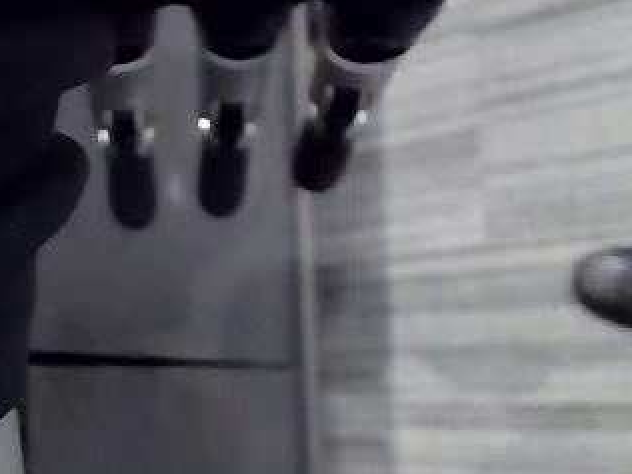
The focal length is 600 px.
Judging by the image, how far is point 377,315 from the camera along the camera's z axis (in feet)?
2.00

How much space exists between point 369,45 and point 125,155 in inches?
2.40

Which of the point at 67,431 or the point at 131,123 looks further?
the point at 67,431

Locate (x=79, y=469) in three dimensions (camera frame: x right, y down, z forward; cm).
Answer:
(-8.4, 8.3, 19.9)

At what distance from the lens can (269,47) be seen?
0.11m

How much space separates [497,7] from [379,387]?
36.3 centimetres

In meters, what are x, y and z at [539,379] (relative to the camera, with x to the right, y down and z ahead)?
(0.186, 0.122, 0.549)

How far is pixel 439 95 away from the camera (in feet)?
2.01

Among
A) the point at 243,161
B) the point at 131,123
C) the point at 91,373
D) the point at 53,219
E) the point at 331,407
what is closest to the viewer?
the point at 53,219

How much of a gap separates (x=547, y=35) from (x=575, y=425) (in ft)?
1.09

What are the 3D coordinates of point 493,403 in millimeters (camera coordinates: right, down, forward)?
(153, 147, 558)

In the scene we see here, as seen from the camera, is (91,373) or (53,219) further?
(91,373)

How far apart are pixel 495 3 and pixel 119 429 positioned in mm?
529

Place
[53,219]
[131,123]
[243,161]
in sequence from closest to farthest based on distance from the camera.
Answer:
[53,219] < [131,123] < [243,161]

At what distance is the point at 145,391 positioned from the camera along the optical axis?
24.2 cm

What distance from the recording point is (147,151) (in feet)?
0.47

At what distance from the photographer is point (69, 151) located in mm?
64

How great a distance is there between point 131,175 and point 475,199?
1.580 ft

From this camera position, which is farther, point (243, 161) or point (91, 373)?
point (91, 373)

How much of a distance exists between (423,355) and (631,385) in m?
0.16

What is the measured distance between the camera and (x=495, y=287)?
57.2 centimetres

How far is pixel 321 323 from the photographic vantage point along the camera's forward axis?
2.070ft

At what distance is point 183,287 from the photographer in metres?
0.28
